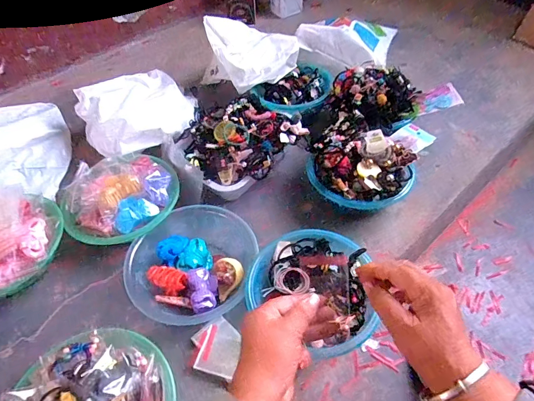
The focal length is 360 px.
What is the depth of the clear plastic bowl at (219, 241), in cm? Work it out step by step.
Endpoints: (123, 262), (253, 262)
Real span ~ 24.8 cm
Span in pixels = 253 - 123 = 130 px
Depth = focal length * real span / span in pixels = 360 * 24.8 / 130 = 68.7 cm
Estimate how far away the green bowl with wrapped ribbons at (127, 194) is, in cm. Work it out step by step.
Endpoints: (58, 199), (178, 199)
Real span ~ 25.1 cm
Span in pixels = 178 - 58 = 120 px
Depth = focal length * real span / span in pixels = 360 * 25.1 / 120 = 75.3 cm
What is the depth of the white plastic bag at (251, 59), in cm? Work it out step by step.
Endpoints: (209, 44), (299, 44)
Real span ~ 24.8 cm
Span in pixels = 299 - 209 = 90 px
Depth = focal length * real span / span in pixels = 360 * 24.8 / 90 = 99.2 cm
